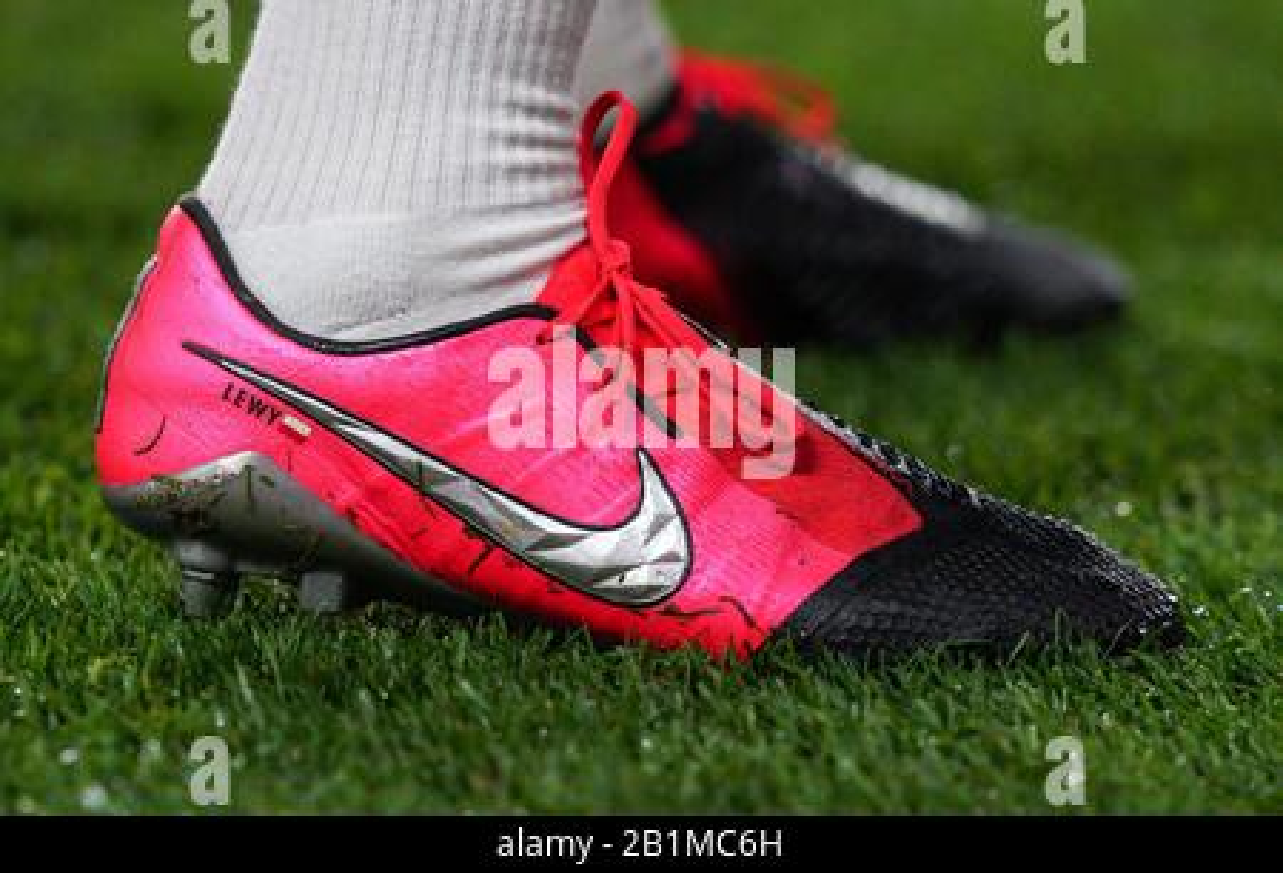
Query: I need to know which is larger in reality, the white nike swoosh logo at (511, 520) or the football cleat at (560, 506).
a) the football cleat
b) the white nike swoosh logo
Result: a)
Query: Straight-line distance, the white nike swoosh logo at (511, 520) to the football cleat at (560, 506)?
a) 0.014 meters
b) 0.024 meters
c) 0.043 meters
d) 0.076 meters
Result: a)
